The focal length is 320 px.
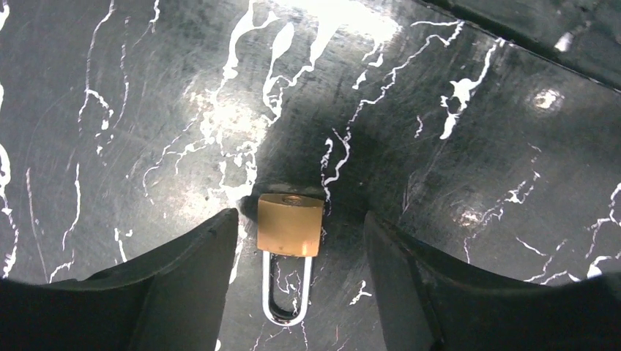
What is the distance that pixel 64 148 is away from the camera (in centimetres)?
16.0

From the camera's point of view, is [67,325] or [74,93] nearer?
[67,325]

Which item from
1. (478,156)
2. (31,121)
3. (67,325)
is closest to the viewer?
(67,325)

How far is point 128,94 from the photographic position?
0.149 m

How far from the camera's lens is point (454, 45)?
0.420 ft

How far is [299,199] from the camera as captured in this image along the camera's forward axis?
0.483 feet

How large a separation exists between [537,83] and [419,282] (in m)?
0.106

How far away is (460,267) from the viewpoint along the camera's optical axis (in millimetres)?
81

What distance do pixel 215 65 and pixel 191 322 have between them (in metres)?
0.105

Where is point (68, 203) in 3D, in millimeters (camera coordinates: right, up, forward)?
(-128, -14, 169)

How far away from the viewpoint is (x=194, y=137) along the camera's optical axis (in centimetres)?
15.1

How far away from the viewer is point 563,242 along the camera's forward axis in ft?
0.473

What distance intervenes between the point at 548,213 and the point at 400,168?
0.230ft

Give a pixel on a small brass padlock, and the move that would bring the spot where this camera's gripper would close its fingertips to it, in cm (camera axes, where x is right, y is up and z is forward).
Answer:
(290, 224), offset (-0.4, -0.3, -0.7)

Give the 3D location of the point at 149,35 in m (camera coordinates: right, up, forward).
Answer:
(-0.070, 0.064, 0.141)

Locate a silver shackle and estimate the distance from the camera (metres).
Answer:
[285,292], 0.168 metres

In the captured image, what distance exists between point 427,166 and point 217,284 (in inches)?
3.99

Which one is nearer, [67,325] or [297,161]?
[67,325]

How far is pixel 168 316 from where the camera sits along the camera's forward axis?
7.5 centimetres
